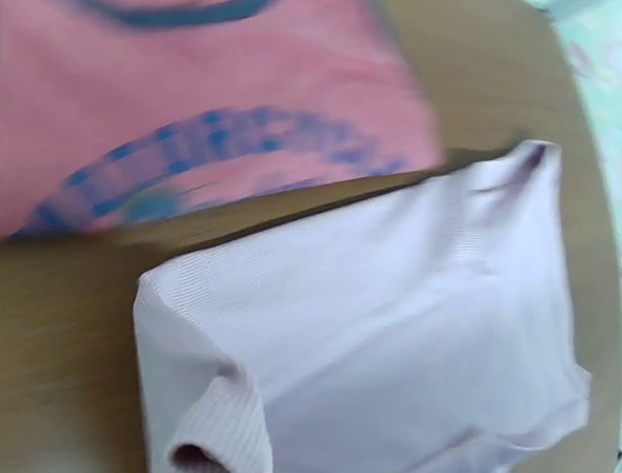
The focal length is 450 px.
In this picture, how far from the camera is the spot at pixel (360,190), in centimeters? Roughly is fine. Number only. 28
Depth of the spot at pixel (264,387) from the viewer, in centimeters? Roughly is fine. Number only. 23
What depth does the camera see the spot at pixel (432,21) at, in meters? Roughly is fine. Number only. 0.36
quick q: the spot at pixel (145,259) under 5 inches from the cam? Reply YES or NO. NO
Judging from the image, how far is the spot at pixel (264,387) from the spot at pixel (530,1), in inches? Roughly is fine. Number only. 24
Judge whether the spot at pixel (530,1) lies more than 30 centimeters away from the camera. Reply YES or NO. YES
